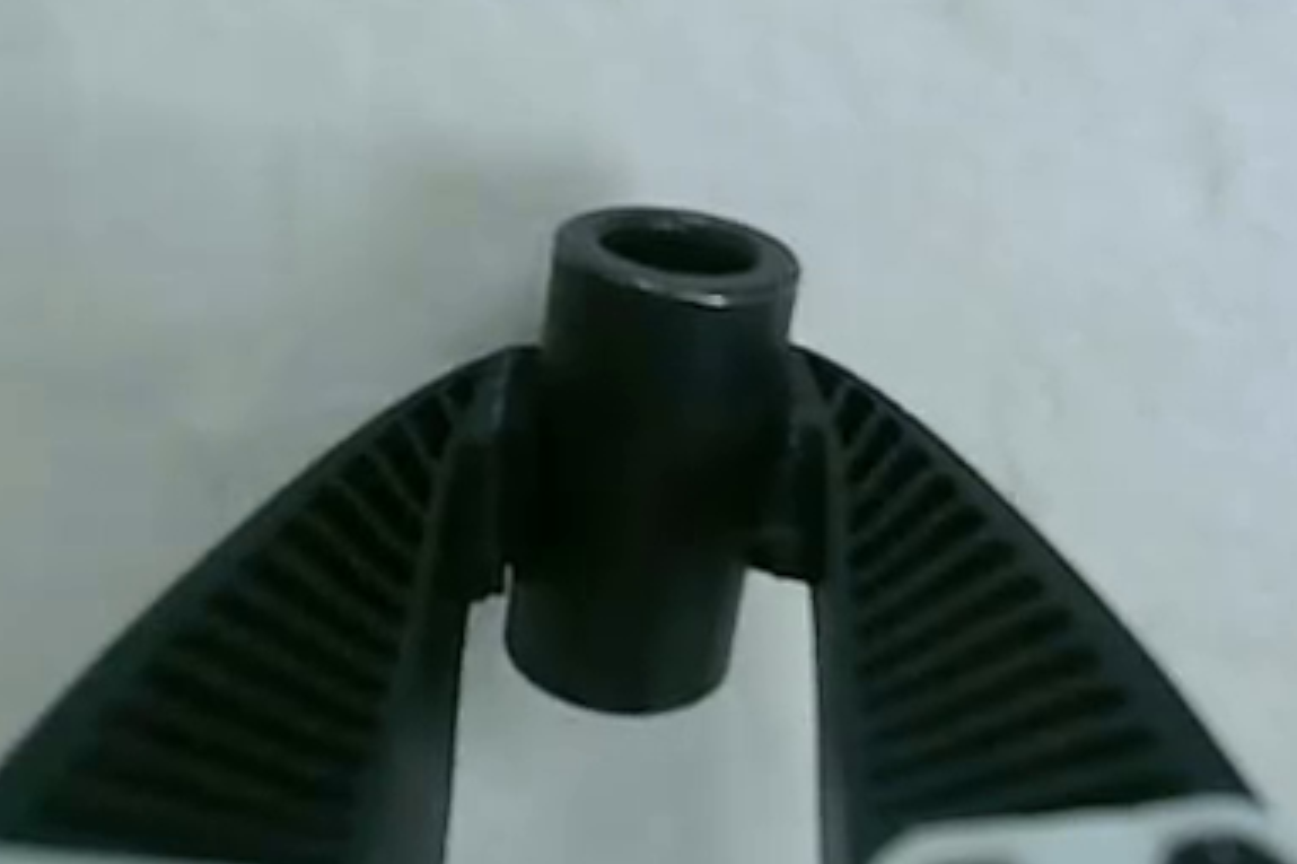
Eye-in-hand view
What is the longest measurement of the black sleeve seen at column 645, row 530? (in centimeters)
~4.4 centimeters.
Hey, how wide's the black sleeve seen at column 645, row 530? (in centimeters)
~2.1 centimeters.
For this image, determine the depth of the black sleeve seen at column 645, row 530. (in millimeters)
~126 millimeters.
